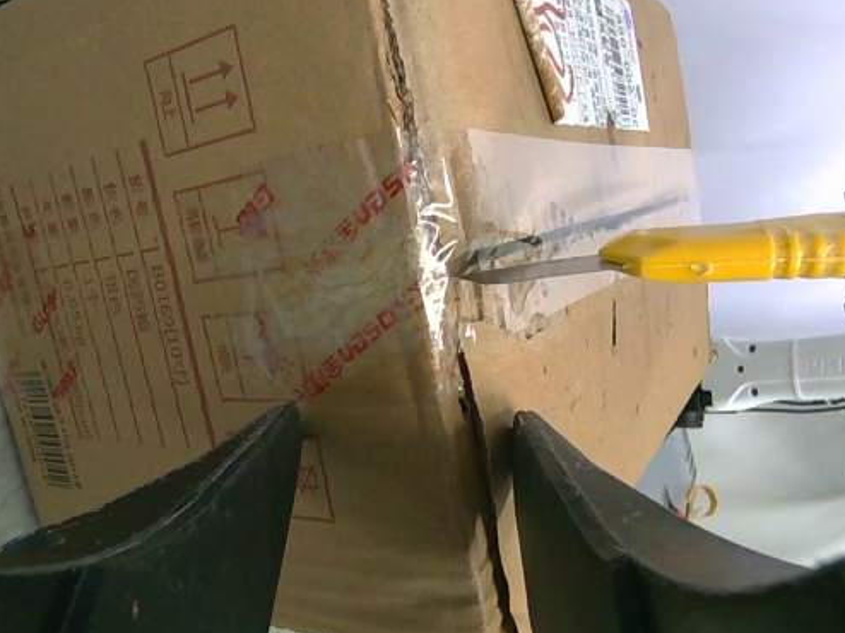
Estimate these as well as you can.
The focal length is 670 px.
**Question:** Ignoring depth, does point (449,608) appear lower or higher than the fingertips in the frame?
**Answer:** Lower.

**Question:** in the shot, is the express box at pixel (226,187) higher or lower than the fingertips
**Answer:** Higher.

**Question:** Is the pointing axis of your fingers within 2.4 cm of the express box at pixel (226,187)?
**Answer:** No.

